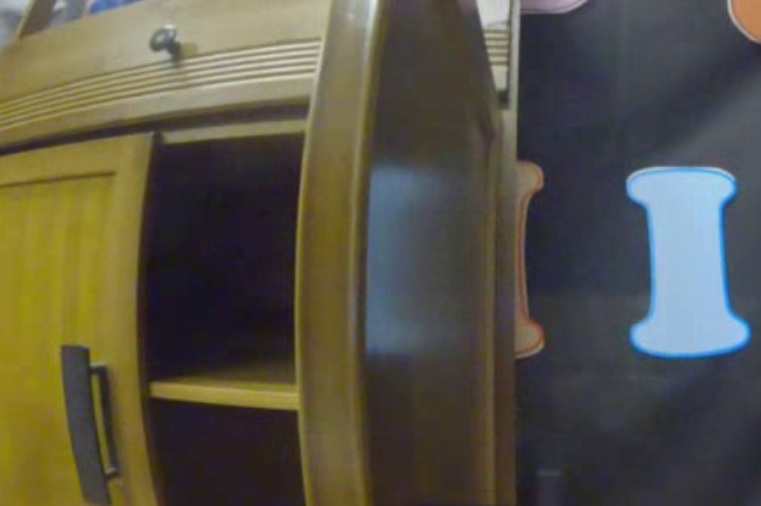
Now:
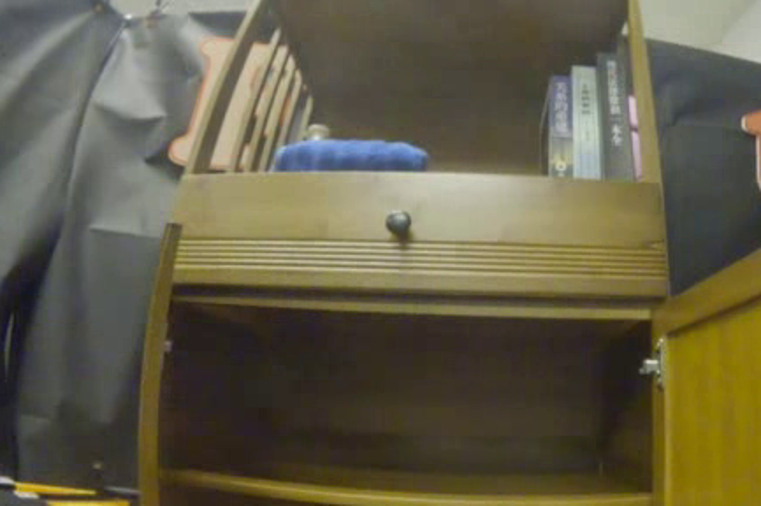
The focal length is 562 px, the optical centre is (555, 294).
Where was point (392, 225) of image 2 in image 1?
[160, 42]
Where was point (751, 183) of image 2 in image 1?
[719, 13]
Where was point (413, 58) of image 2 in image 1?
out of view
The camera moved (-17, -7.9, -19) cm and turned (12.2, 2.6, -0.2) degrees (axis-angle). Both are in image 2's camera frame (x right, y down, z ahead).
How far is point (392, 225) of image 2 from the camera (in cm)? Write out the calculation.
Match in image 1: (160, 42)
Lens distortion: too large to triangulate
Depth by eye ≈ 54.0 cm
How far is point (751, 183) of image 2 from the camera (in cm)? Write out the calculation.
Match in image 1: (719, 13)
Lens distortion: too large to triangulate
Depth by eye ≈ 110.3 cm
